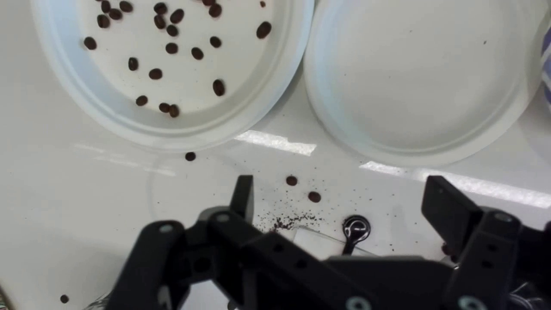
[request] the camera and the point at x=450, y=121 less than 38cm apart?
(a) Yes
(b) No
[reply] a
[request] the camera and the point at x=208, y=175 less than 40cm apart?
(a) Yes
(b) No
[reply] a
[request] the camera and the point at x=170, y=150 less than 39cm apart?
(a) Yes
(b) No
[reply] a
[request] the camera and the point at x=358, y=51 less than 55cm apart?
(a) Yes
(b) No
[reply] a
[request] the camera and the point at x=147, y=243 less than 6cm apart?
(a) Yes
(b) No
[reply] b
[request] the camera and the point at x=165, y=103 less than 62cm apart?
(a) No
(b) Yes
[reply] b
